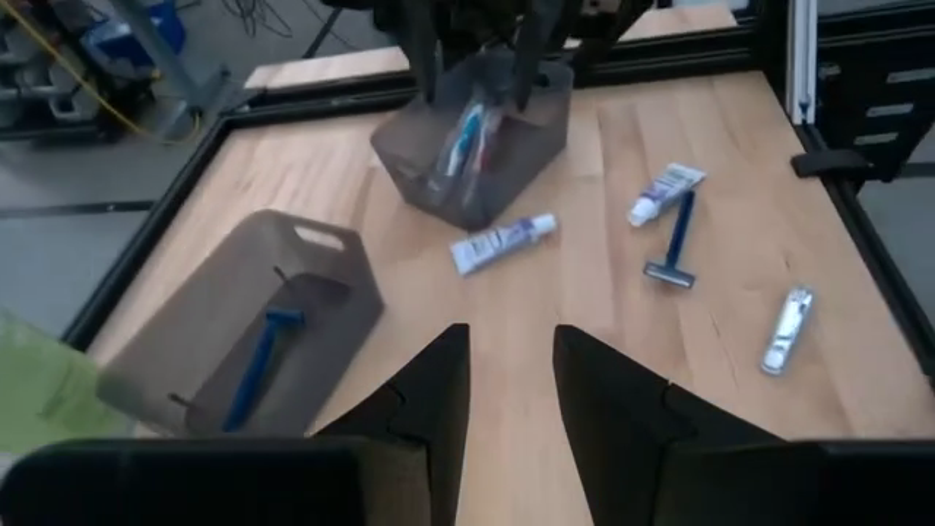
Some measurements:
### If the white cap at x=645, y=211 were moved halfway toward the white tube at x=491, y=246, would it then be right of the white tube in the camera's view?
Yes.

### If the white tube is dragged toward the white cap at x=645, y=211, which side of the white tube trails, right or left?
Left.

